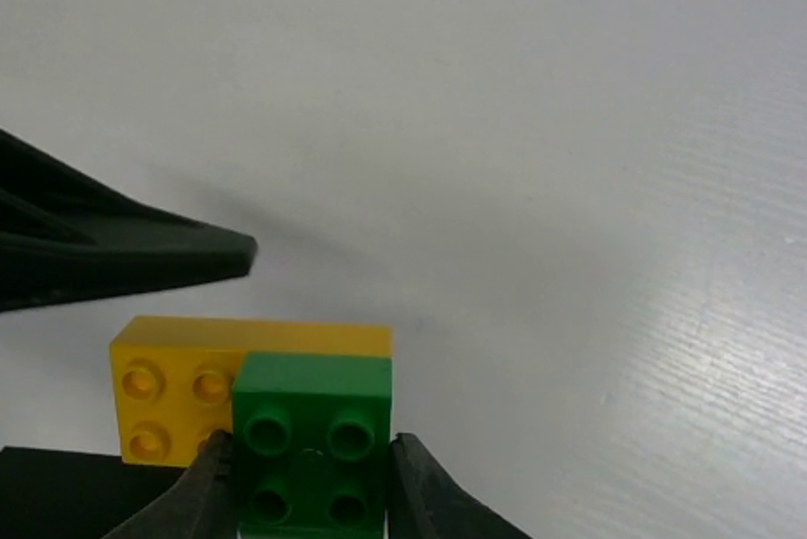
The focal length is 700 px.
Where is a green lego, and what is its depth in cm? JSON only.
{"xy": [311, 416], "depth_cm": 13.3}
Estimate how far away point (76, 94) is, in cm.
35.6
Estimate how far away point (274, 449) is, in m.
0.13
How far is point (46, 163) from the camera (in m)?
0.14
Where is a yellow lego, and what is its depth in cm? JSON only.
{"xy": [173, 366], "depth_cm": 14.9}
